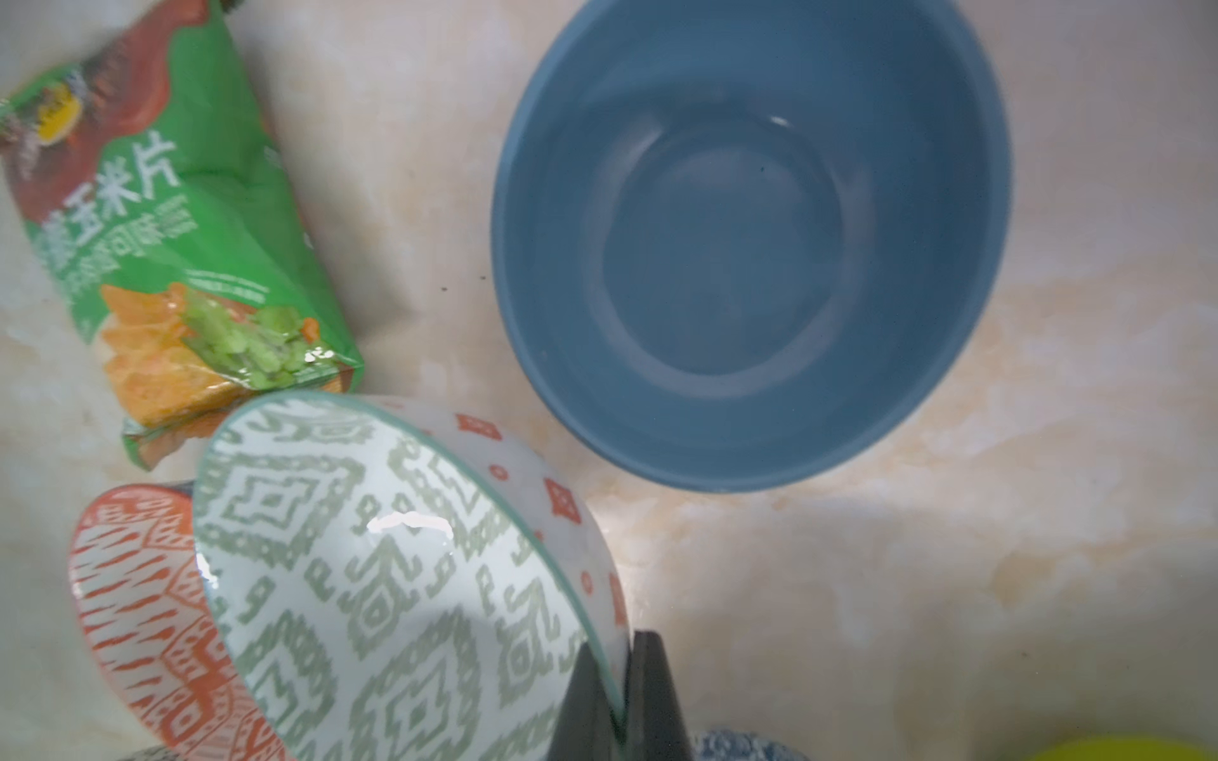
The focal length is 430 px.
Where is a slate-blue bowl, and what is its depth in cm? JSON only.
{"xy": [755, 183], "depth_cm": 12.9}
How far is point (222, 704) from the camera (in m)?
0.184
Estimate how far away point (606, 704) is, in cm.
7.4
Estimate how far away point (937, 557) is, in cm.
14.4
